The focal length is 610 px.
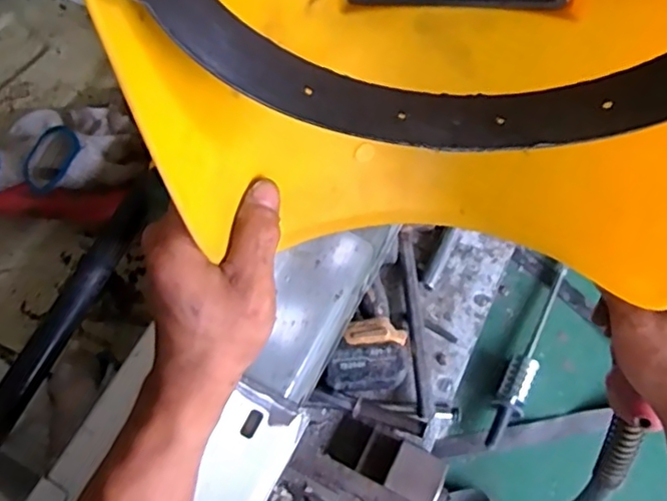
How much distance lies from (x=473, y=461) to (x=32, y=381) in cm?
114.1

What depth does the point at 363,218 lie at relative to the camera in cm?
39.2

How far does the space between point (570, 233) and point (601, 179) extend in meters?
0.036

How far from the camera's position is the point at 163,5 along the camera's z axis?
0.196 meters

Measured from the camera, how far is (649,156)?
0.279 metres

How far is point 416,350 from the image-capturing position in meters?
0.895

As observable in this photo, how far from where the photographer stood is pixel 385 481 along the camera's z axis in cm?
79.2

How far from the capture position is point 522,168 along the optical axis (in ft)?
1.171

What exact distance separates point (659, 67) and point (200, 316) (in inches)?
8.62

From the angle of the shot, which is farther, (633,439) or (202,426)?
(633,439)

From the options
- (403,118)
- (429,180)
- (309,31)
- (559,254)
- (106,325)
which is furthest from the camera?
(106,325)

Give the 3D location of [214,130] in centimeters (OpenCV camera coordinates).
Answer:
(-5.4, -5.5, 28.0)

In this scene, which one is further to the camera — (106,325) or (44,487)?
(106,325)

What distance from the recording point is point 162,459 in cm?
31.6

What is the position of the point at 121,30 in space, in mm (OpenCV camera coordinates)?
(-69, -71, 198)

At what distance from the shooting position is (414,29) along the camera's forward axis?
0.316m

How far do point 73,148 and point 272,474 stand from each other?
1.012ft

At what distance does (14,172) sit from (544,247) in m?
0.460

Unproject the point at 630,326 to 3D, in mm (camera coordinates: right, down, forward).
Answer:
(177, 45, 365)

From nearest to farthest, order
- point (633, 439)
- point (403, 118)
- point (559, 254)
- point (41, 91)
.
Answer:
point (403, 118)
point (559, 254)
point (633, 439)
point (41, 91)

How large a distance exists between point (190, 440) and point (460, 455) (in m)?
1.150

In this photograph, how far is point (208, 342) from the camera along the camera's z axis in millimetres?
307

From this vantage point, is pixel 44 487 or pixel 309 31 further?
pixel 44 487
